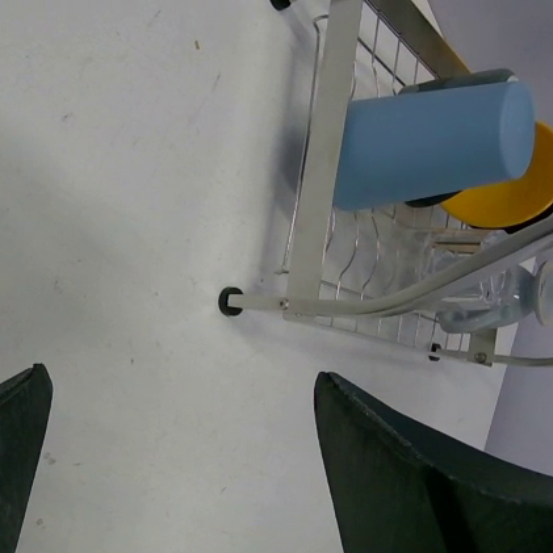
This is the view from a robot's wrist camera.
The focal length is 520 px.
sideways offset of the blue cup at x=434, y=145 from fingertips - Right 6.1 inches
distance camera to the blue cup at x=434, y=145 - 13.2 inches
